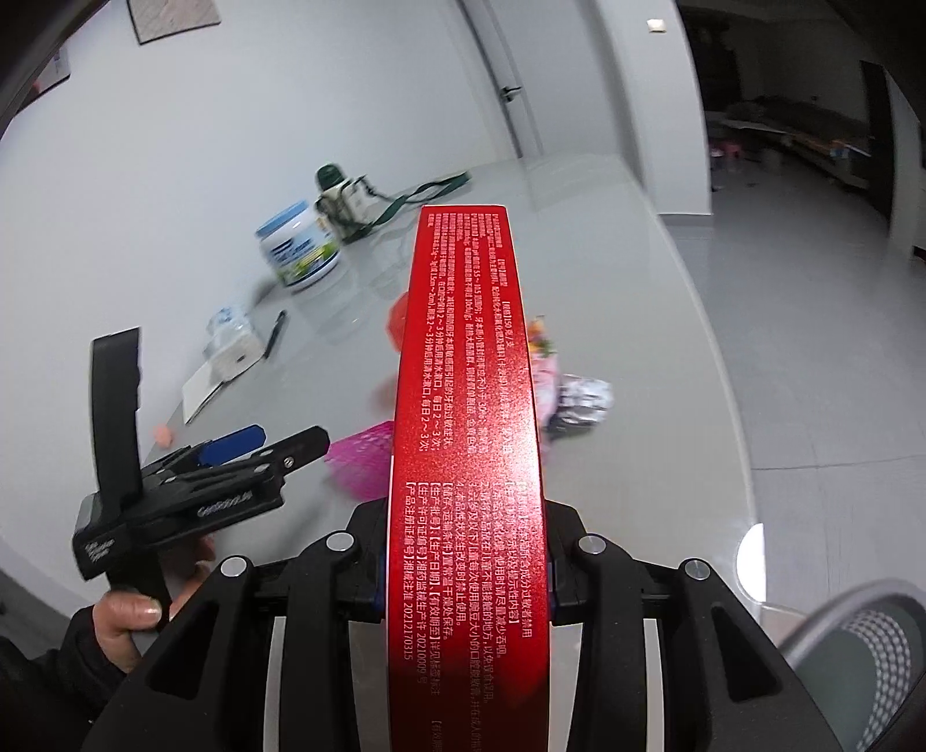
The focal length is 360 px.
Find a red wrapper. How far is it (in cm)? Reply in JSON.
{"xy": [467, 622], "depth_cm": 6.3}
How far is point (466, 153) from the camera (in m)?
1.717
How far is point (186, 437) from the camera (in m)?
0.444
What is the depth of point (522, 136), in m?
1.934
